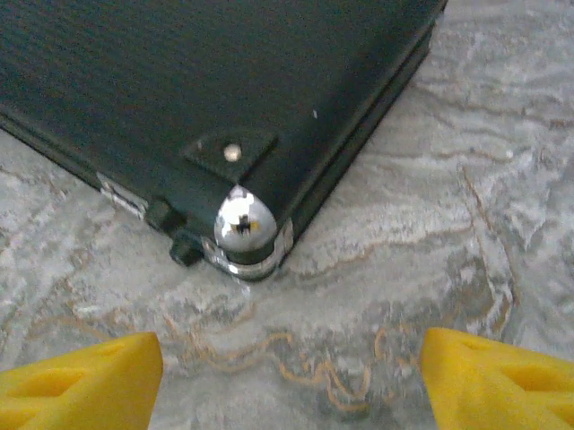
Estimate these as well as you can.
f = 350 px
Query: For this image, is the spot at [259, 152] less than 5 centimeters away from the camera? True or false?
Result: false
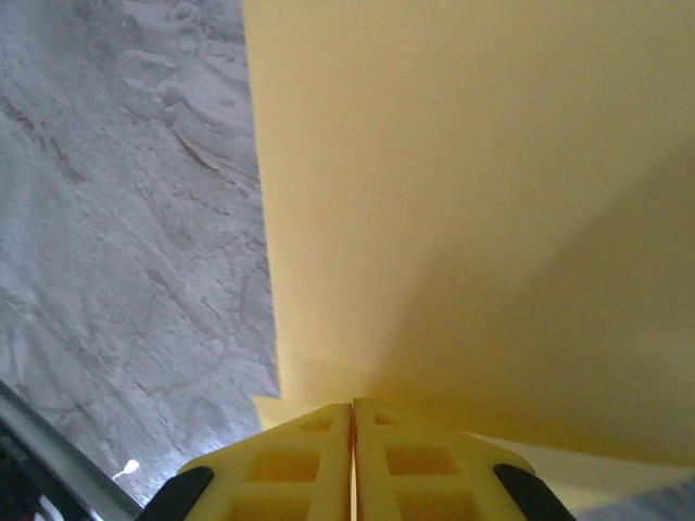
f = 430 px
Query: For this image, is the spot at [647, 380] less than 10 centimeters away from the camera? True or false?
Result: true
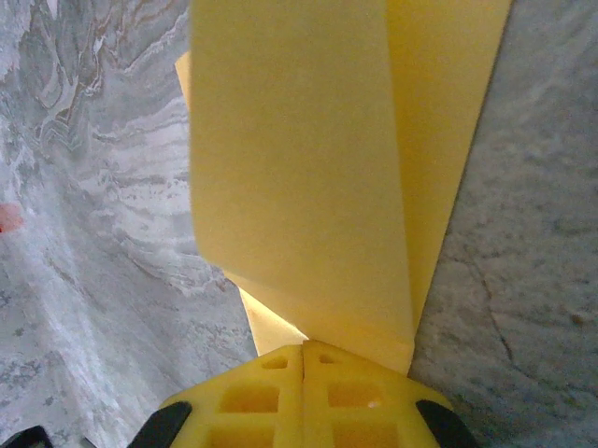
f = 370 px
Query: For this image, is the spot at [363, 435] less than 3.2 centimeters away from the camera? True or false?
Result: false
